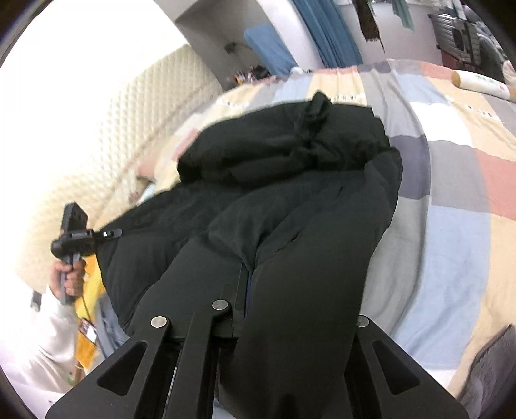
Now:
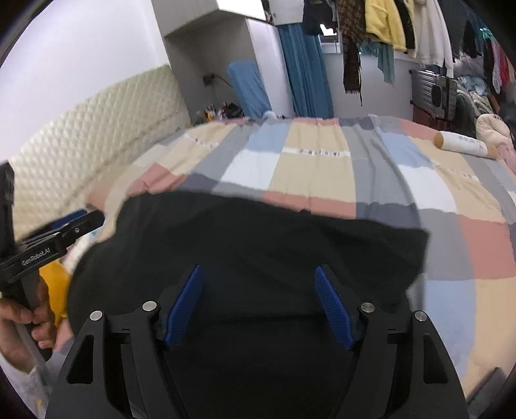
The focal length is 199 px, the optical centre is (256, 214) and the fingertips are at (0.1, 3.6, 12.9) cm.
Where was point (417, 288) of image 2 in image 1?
[420, 210]
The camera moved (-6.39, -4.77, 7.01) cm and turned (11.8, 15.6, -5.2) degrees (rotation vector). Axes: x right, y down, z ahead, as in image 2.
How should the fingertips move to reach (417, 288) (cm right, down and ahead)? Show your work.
Same point in image 1: (420, 210)
Lens distortion: too large to triangulate
Depth ≈ 21.0 cm
Right of the camera ≈ 24.5 cm
Down from the camera ≈ 11.3 cm
From the fingertips = (right, down, depth) - fingertips = (24.5, 11.3, 21.0) - (0.1, 3.6, 12.9) = (24.4, 7.7, 8.1) cm
Would closing now pinch that exact spot? no
